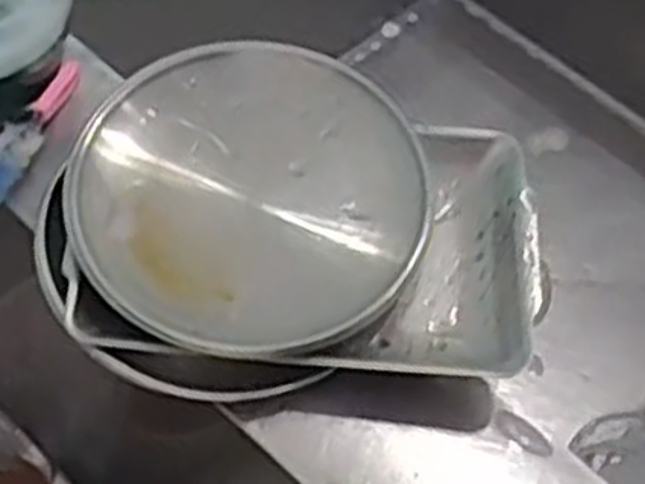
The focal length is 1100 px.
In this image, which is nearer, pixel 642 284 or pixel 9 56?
pixel 9 56

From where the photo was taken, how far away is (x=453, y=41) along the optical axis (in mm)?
1015

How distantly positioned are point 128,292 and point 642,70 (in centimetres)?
76.8

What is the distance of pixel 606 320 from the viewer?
0.88 m

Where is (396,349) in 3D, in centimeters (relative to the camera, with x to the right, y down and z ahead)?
(3.3, 4.9, 49.4)

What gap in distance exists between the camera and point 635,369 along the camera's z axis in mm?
849

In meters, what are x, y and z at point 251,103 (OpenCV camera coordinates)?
(-0.035, -0.067, 0.542)

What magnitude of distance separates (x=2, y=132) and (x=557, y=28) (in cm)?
68.6

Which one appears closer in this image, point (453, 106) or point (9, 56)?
point (9, 56)

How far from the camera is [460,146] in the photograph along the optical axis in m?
0.55

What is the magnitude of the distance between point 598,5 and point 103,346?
722mm

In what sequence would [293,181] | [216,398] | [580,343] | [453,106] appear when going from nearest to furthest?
1. [216,398]
2. [293,181]
3. [580,343]
4. [453,106]

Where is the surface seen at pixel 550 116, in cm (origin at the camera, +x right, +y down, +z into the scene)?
(19.5, -10.8, 97.7)

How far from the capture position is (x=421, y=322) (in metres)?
0.51

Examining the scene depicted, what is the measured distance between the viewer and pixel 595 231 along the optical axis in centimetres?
92.2

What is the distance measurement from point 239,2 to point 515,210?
41.9 cm

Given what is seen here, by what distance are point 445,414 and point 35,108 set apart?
0.26 metres

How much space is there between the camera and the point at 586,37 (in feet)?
3.56

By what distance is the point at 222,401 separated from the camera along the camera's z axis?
0.48 m

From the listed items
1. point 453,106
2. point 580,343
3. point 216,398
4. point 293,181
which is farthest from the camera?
point 453,106

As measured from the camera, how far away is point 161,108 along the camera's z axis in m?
0.53

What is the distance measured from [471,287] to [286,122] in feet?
0.40

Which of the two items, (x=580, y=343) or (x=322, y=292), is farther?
(x=580, y=343)
